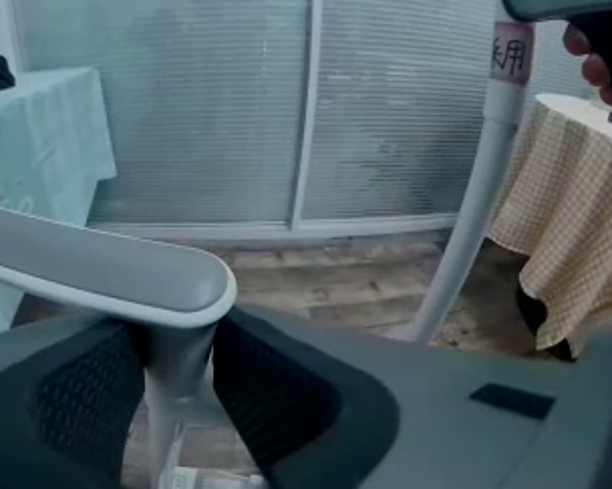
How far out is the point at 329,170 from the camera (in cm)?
127.1

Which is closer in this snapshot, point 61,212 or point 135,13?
point 61,212

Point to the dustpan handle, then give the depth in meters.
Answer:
[67, 250], 0.067 meters

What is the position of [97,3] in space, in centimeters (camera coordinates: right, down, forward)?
(-60.9, -76.6, 60.0)

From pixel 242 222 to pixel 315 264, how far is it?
1.148 ft

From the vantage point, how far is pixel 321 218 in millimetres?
1417

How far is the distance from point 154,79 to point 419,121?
42.29 inches

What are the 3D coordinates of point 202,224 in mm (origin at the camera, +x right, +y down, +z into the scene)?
(-436, -76, 1271)

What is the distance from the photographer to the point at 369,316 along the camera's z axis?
1.162 meters

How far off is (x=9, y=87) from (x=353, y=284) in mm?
1312

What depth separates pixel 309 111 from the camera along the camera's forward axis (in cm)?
108.0

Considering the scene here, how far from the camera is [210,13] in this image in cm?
76.0

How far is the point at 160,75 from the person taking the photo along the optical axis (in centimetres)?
83.0

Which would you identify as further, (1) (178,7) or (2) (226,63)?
(2) (226,63)

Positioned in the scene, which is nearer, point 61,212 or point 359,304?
point 61,212

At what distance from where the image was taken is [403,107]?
1.196m

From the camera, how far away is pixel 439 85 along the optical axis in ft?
3.900

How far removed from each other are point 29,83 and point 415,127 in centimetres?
140.9
